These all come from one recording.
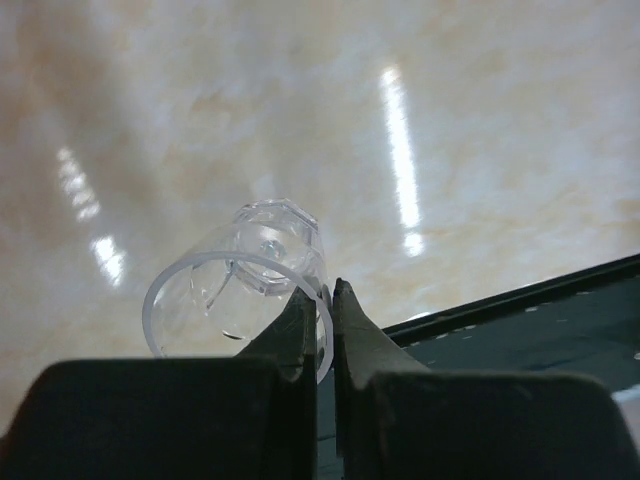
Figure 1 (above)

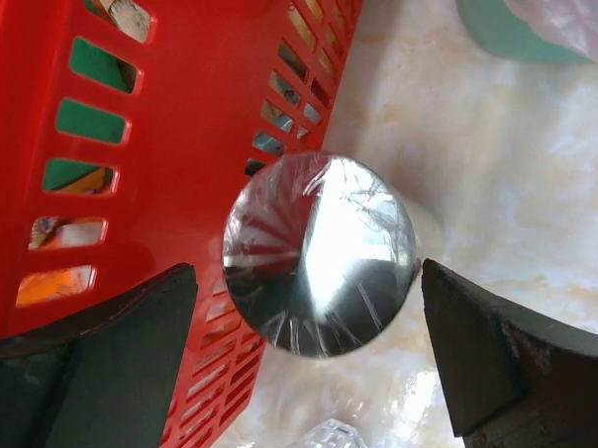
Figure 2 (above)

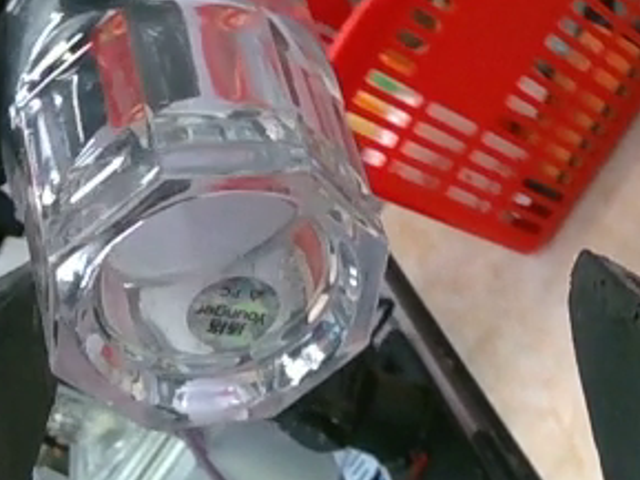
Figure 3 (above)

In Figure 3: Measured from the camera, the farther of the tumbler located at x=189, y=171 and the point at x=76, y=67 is the point at x=76, y=67.
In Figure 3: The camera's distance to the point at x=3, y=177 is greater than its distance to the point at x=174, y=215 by 1.5 inches.
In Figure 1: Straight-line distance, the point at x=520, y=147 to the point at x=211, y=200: 8.2 inches.
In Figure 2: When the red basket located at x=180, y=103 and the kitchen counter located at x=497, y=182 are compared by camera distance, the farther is the kitchen counter.
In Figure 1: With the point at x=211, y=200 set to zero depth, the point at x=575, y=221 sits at 2.2 inches.
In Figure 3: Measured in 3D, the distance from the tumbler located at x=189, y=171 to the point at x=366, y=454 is 25.7 inches.
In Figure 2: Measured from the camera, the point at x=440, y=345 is 4.9 inches away.
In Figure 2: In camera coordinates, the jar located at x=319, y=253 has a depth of 4.8 inches.
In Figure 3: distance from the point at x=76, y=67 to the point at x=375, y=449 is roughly 22.2 inches
